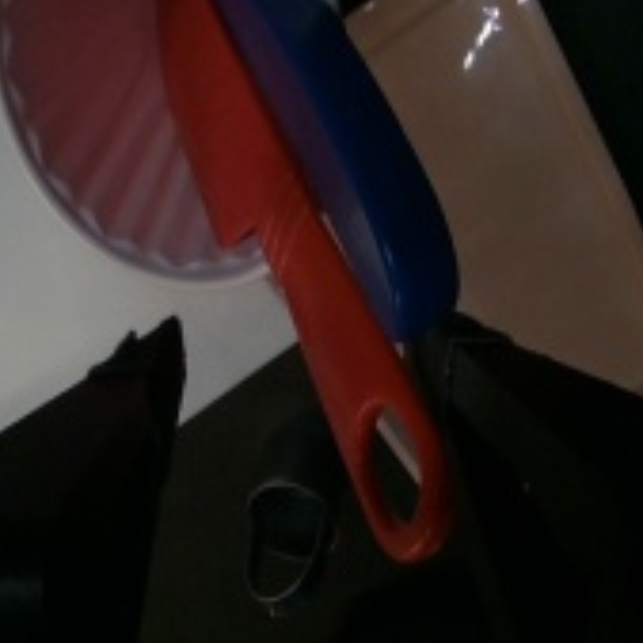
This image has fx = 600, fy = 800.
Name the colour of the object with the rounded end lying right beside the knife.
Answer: It is blue.
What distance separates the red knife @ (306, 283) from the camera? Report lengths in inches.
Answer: Depth: 5.9 inches.
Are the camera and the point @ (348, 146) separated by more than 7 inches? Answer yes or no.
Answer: no
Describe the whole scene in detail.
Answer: A red plastic knife with a hole in its handle lies in the middle of the view, next to a smooth blue object with a rounded end. Behind them are a round pinkish item with a ridged surface, a white surface and a shiny tan surface. The lower part of the picture is dark, with black gripper parts at the edges.
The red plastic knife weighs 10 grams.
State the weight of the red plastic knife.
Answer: 10 grams
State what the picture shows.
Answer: The picture shows a close view of a red plastic knife beside a blue object, with a round ridged pinkish item behind them and dark gripper parts below.
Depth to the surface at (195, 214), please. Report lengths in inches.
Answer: The depth is 8.0 inches.
